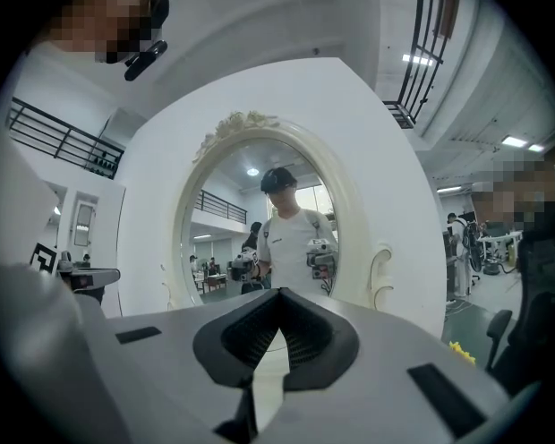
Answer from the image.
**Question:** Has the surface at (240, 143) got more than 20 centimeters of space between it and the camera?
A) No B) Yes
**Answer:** B

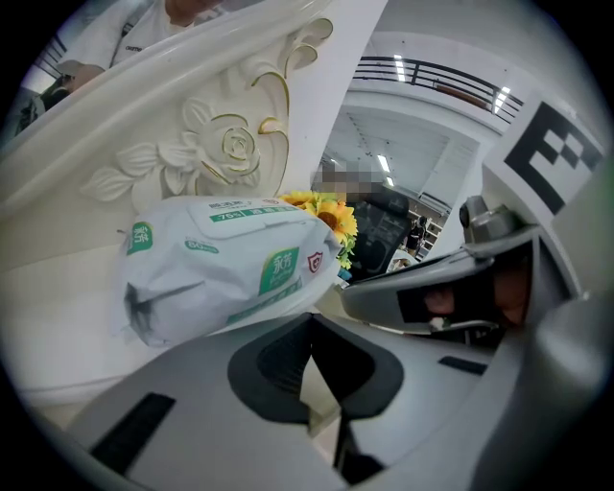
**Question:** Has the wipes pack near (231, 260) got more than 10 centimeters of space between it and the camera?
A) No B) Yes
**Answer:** A

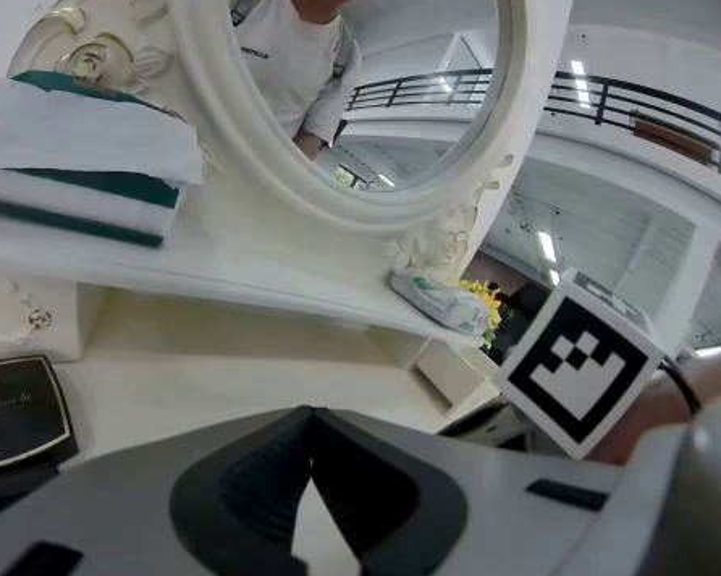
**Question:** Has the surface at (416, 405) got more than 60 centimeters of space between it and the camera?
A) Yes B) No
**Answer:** B

